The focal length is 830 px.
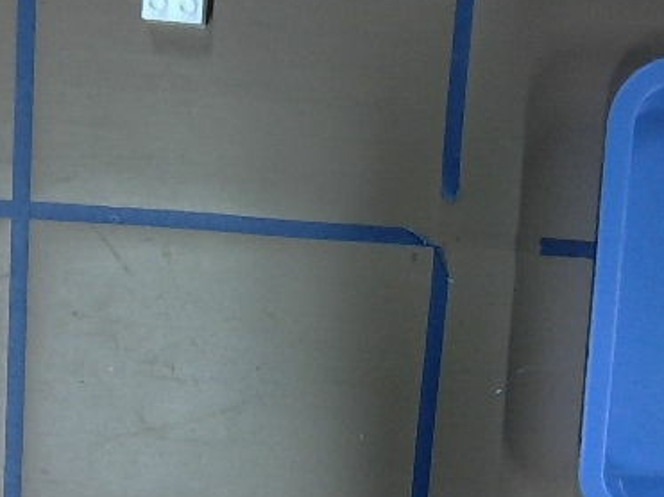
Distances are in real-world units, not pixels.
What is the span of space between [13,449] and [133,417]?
0.073 meters

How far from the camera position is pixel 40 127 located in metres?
0.463

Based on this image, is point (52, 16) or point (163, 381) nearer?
point (52, 16)

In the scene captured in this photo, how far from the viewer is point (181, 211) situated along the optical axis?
0.472 metres

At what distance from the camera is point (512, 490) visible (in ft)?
1.652

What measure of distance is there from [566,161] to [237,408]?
0.784 feet

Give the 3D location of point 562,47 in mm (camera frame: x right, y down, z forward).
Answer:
(130, -113, 467)

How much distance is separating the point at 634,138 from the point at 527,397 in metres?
0.163

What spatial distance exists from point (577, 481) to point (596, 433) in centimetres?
5.3

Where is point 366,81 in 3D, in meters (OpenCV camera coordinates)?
(0.019, -0.094, 0.466)

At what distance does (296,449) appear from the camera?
49.5 centimetres

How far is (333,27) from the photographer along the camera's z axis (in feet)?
1.514

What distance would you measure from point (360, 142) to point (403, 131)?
0.025 metres

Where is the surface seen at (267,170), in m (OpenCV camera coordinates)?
(-0.037, -0.044, 0.471)

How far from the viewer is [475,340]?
48.9 centimetres

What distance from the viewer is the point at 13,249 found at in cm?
47.1

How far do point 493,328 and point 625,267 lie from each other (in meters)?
0.084

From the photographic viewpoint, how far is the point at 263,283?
18.90 inches

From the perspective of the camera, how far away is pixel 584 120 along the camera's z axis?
474mm
